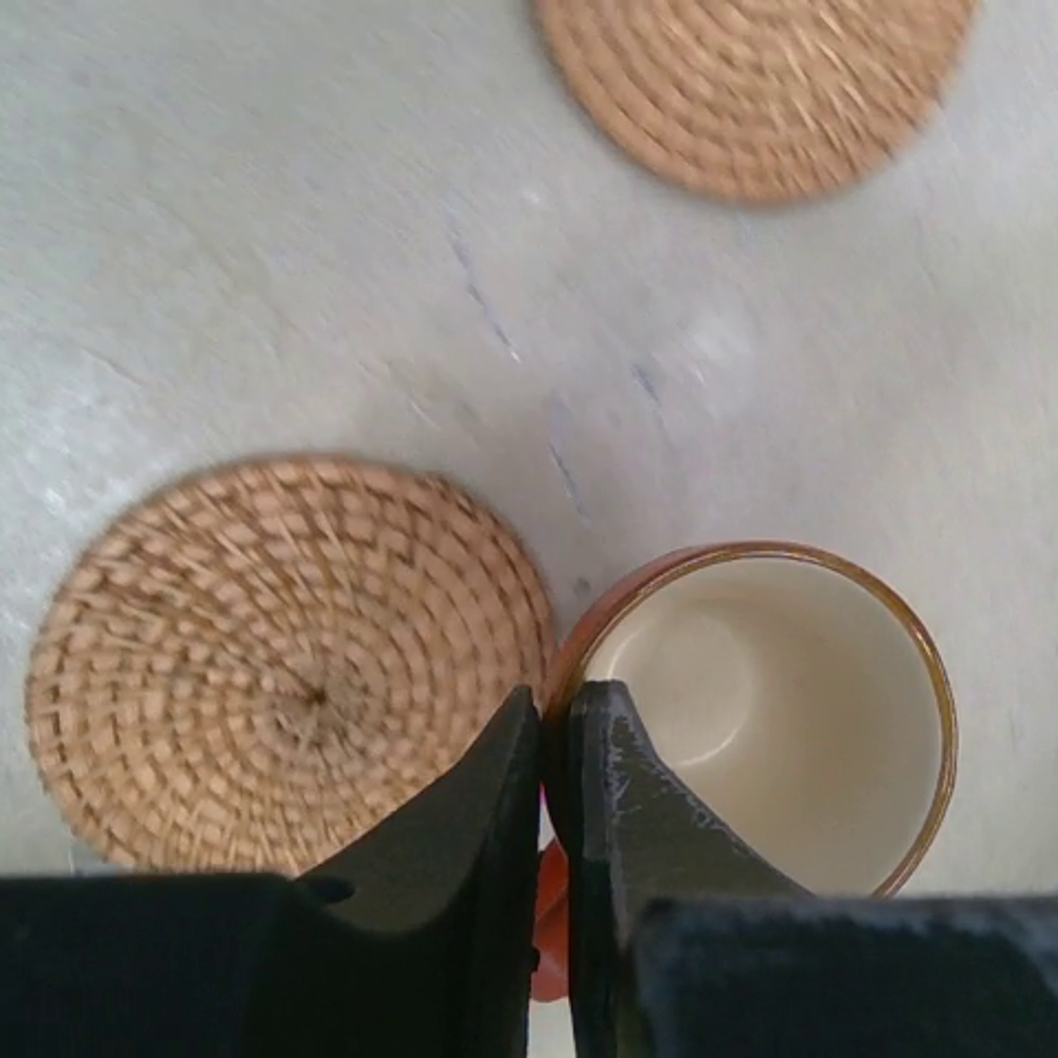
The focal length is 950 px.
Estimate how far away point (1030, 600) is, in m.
0.263
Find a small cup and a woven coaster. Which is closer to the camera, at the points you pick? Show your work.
Small cup: pixel (774, 660), depth ≈ 16.1 cm
Woven coaster: pixel (294, 633), depth ≈ 19.2 cm
Compare the depths: 16.1 < 19.2
Closer: small cup
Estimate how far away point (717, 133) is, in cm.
18.7
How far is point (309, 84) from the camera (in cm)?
16.7
